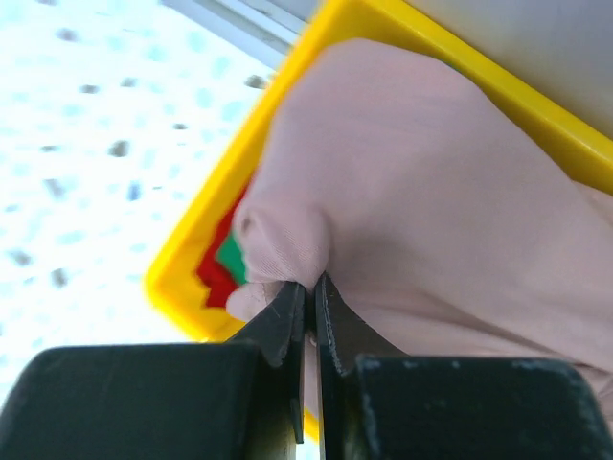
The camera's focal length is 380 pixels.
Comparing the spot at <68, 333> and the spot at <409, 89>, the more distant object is the spot at <68, 333>.
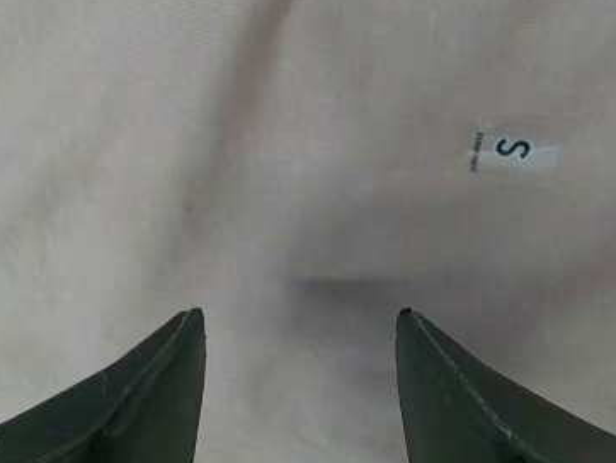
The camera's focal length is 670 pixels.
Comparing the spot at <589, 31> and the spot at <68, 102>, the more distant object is the spot at <68, 102>.
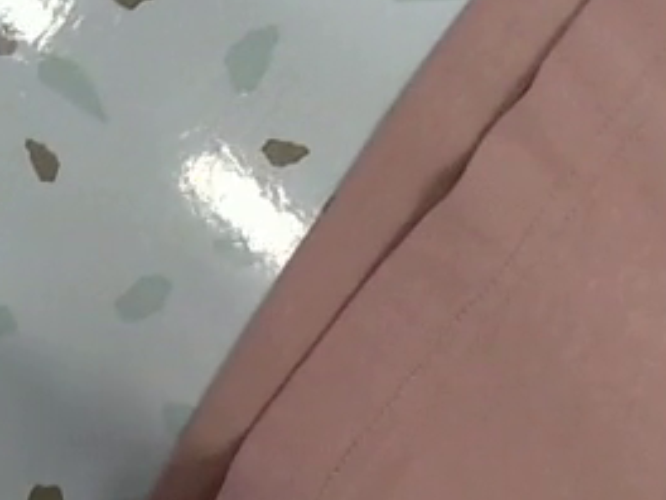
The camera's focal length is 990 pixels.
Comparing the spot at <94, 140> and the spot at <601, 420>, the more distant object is the spot at <601, 420>.
